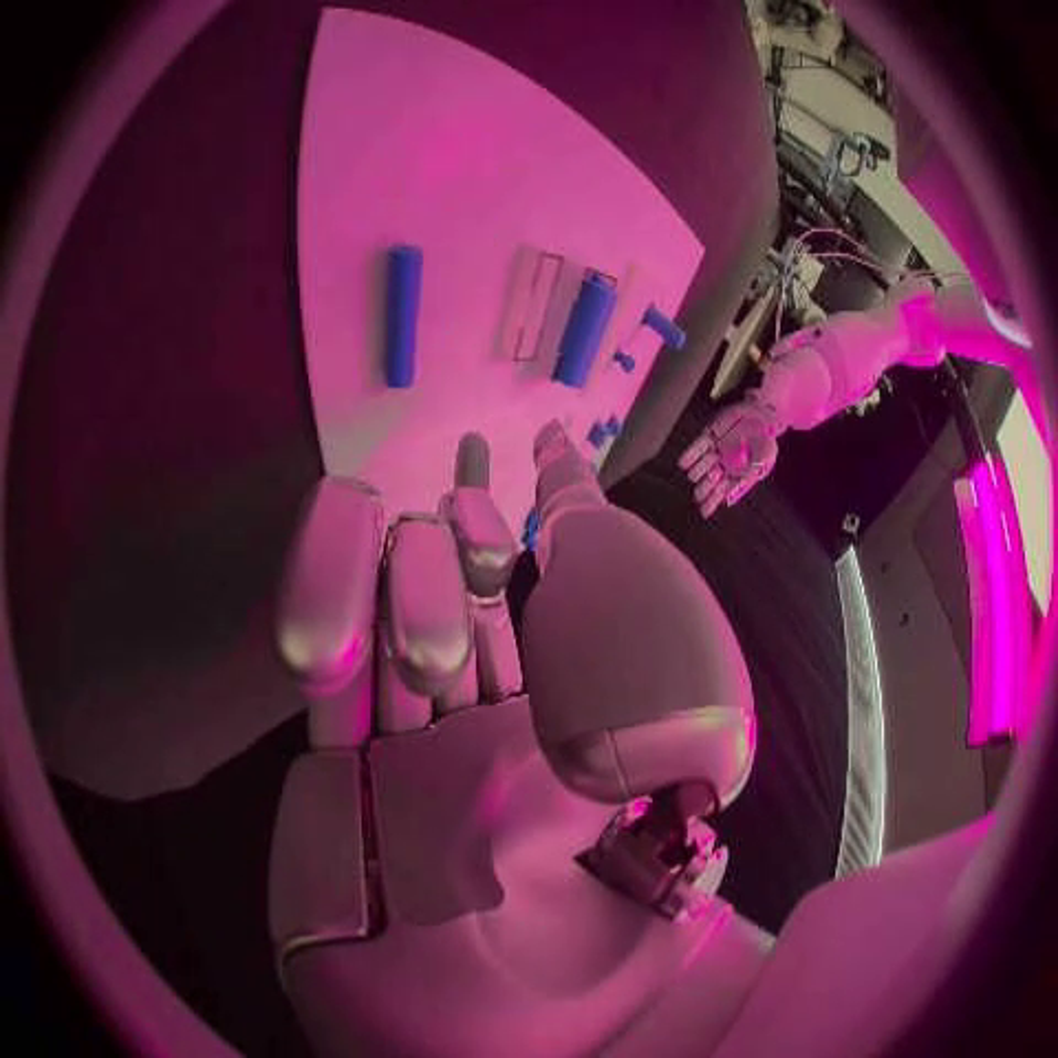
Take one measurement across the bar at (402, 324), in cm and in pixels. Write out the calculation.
Actual size ≈ 4.8 cm
Endpoints: (400, 387), (405, 246)
Size in pixels = √((405 - 400)² + (387 - 246)²) = 141 px
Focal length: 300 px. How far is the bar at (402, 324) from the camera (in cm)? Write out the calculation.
Distance = focal length × actual size / size in pixels = 300 × 4.8 / 141 = 10.2 cm
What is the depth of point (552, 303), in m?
0.168
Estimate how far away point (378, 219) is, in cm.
8.1
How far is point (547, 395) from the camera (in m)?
0.233
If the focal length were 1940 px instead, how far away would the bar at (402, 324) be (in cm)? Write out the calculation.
Distance = focal length × actual size / size in pixels = 1940 × 4.8 / 141 = 66.0 cm
